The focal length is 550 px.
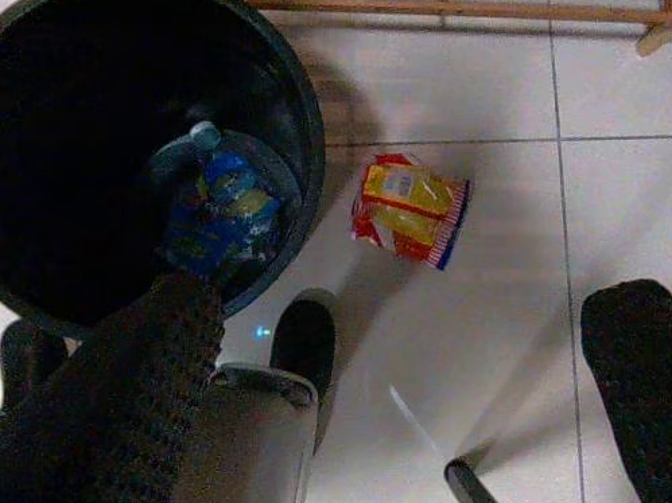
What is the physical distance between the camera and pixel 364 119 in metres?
0.63

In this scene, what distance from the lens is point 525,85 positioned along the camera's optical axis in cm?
62.8

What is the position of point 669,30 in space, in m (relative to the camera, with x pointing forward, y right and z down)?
(0.571, 0.361, -0.240)

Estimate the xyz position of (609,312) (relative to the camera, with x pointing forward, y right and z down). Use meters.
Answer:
(0.093, 0.048, 0.011)

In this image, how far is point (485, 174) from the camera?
62.1 centimetres

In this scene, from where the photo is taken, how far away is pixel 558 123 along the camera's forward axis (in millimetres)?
626

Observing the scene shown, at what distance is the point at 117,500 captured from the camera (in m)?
0.07

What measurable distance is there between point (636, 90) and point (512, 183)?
7.48 inches

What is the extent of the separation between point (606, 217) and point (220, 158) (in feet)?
1.44

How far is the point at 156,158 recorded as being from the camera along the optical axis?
0.62 m

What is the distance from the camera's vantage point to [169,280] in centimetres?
9.4

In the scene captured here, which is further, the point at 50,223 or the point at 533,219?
the point at 533,219

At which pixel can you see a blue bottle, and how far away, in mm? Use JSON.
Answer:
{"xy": [221, 203], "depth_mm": 579}

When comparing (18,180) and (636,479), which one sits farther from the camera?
(18,180)

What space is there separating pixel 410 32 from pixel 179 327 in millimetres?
620

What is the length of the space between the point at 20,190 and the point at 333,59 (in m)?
0.36

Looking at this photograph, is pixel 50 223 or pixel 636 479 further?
pixel 50 223

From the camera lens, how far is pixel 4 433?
2.61 inches
